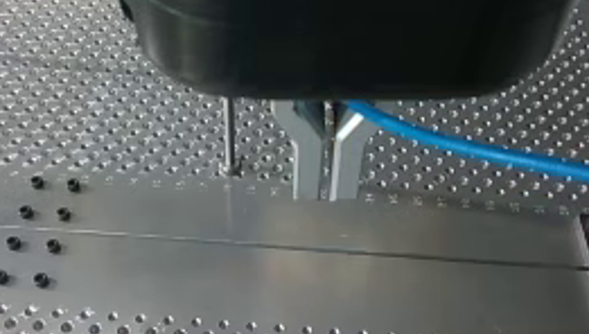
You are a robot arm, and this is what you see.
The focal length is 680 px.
- Answer this for the image: point <39, 77> closer to the camera than point <240, 299>? (yes/no)
- No.
- Answer this for the image: point <443, 274> closer to the camera than point <373, 138>? (yes/no)
- Yes.
- Using depth, how far is point <443, 274> from point <581, 150>? No need to be exact. Answer in a sentence.
- distance from point <443, 274> to point <581, 150> is roughly 20 centimeters
- Please tell me the depth of point <581, 150> as seen from the camera. No need to be exact. Answer in a sentence.
- Relative to the camera, point <581, 150> sits at a depth of 63 centimeters.
- Compute the depth of point <181, 165> in camera coordinates. No need to be exact. Answer in a sentence.
- The distance from the camera to point <181, 165> is 59 centimeters.
- How far away from the viewer does point <240, 116> sit? No need to be exact. Answer in a sentence.
- From the lens, point <240, 116> is about 63 centimeters away.
